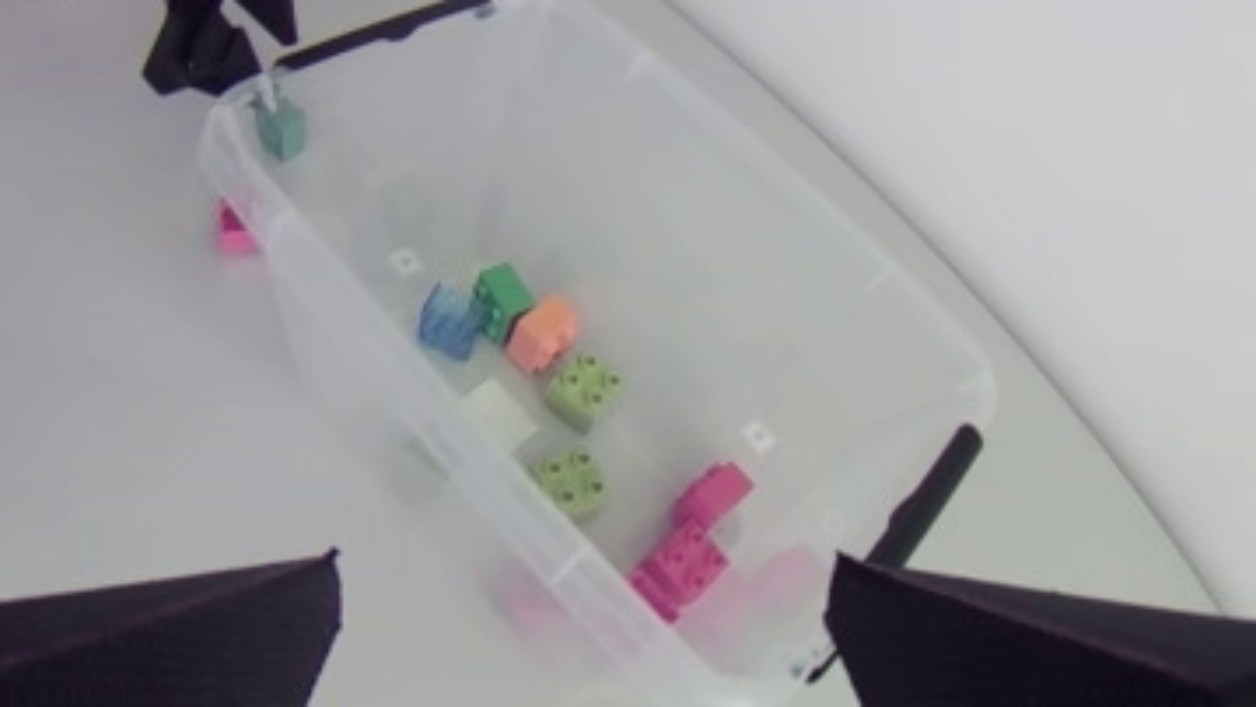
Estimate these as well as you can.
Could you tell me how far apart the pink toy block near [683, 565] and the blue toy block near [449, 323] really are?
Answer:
17.5 cm
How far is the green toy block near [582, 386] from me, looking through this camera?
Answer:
42.3 cm
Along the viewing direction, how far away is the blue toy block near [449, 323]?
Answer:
41.9 cm
